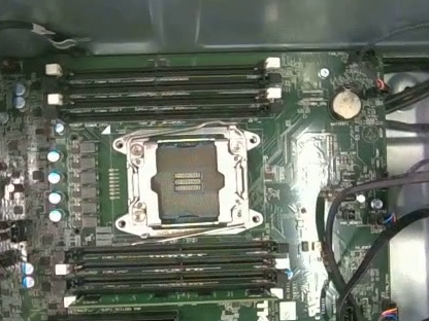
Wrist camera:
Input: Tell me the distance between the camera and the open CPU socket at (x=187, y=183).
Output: It's roughly 28.4 cm from the lens.
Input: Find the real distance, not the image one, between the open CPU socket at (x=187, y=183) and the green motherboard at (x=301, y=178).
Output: I get 8.1 cm.
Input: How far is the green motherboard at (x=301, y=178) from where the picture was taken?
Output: It's 29.4 cm away.
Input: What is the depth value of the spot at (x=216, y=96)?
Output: Maybe 29.0 cm.
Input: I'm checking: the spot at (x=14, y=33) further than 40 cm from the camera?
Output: No
